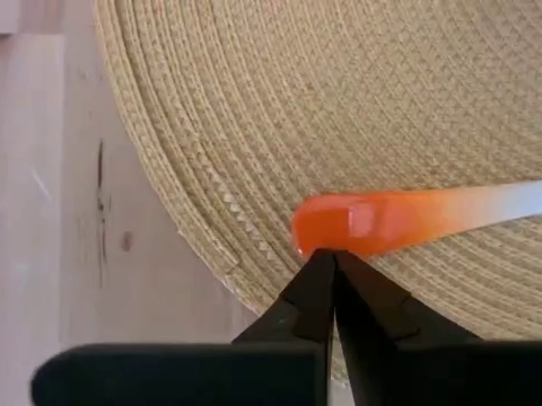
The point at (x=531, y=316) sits 0.11 meters from the camera.
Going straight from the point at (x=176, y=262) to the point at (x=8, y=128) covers 0.07 meters.
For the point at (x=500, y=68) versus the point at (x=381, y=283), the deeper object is the point at (x=500, y=68).
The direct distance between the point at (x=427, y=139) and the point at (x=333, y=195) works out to 0.04 meters.
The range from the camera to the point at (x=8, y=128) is 0.13 meters.
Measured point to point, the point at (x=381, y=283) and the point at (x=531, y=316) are 0.07 meters apart.
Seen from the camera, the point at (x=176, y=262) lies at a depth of 0.12 meters.
